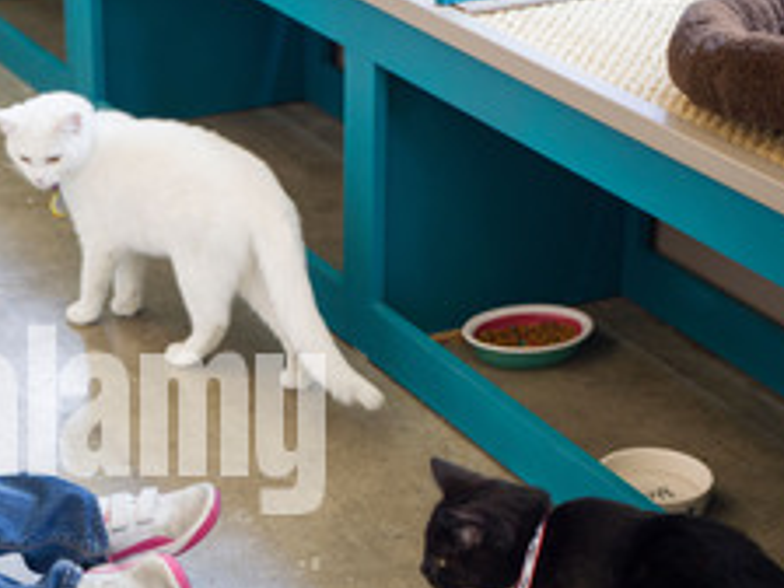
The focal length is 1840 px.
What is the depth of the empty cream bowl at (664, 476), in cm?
224.8
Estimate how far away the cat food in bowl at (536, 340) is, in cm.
257.4
